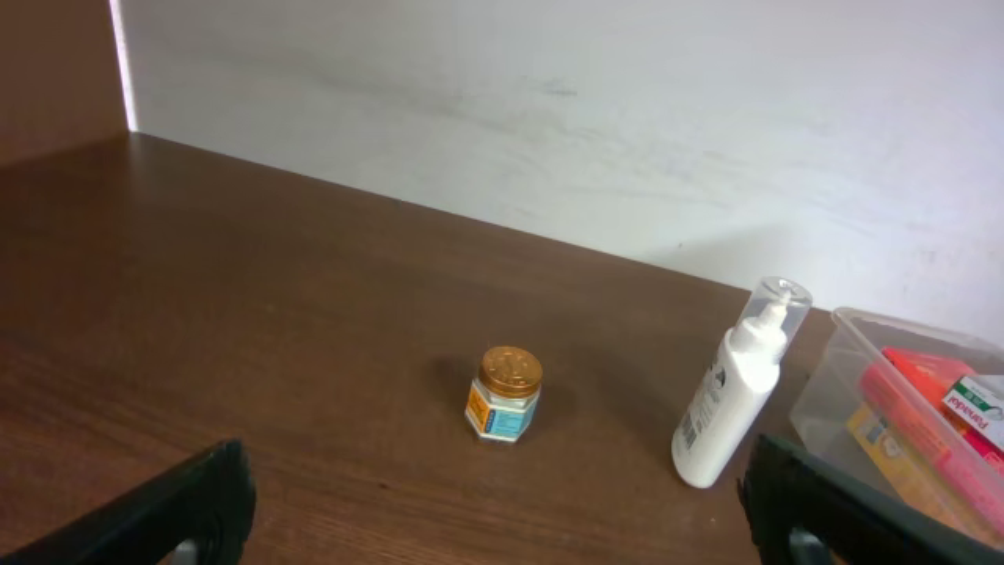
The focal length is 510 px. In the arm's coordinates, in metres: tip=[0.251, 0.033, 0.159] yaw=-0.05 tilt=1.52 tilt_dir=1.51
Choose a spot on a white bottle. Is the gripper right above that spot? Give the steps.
White bottle: pixel (741, 379)
Spot straight below the gripper: below the image
Offset right in the image ~ 0.155 m
Offset up in the image ~ 0.161 m
Image right, in the arm's axes = (cos(yaw), sin(yaw)) = (cos(-0.05), sin(-0.05)) = (0.999, -0.050)
Image up, in the arm's axes = (-sin(yaw), cos(yaw)) = (0.050, 0.999)
Move = offset right * image right + offset up * image up = 0.155 * (0.999, -0.050) + 0.161 * (0.050, 0.999) = (0.163, 0.153) m
Goal = tip + move = (0.251, 0.033) + (0.163, 0.153) = (0.414, 0.186) m
Distance to move = sqrt(0.163**2 + 0.153**2) = 0.224 m
Lined up (within 0.02 m)? 0.224 >= 0.02, so no
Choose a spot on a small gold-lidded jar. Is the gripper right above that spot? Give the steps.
Small gold-lidded jar: pixel (504, 394)
Spot straight below the gripper: below the image
Offset right in the image ~ 0.027 m
Offset up in the image ~ 0.172 m
Image right, in the arm's axes = (cos(yaw), sin(yaw)) = (cos(-0.05), sin(-0.05)) = (0.999, -0.050)
Image up, in the arm's axes = (-sin(yaw), cos(yaw)) = (0.050, 0.999)
Move = offset right * image right + offset up * image up = 0.027 * (0.999, -0.050) + 0.172 * (0.050, 0.999) = (0.036, 0.170) m
Goal = tip + move = (0.251, 0.033) + (0.036, 0.170) = (0.287, 0.203) m
Distance to move = sqrt(0.036**2 + 0.170**2) = 0.174 m
Lined up (within 0.02 m)? 0.174 >= 0.02, so no
